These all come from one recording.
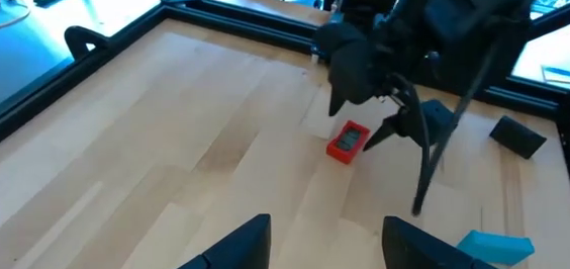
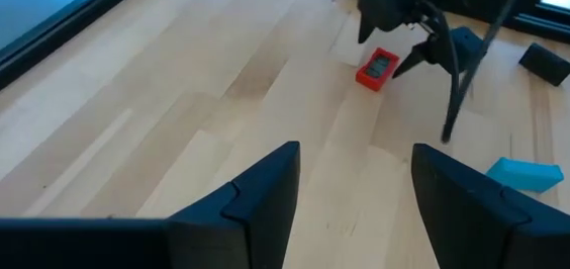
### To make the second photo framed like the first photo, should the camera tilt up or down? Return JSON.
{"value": "up"}

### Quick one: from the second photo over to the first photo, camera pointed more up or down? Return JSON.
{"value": "up"}

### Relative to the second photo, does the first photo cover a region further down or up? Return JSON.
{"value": "up"}

